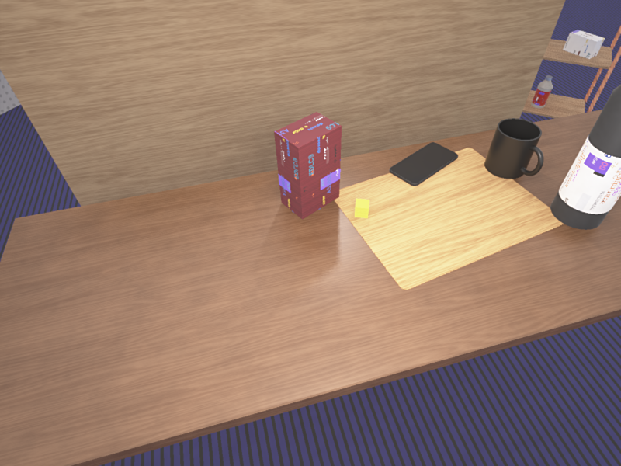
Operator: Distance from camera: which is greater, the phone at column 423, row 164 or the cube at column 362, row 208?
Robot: the phone
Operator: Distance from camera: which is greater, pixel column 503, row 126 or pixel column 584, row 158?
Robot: pixel column 503, row 126
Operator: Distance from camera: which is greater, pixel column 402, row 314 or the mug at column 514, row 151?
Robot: the mug at column 514, row 151
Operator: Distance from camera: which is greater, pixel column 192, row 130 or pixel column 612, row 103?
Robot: pixel column 192, row 130
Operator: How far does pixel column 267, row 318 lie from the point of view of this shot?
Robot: 624 mm
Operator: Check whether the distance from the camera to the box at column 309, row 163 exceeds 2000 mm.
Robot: no
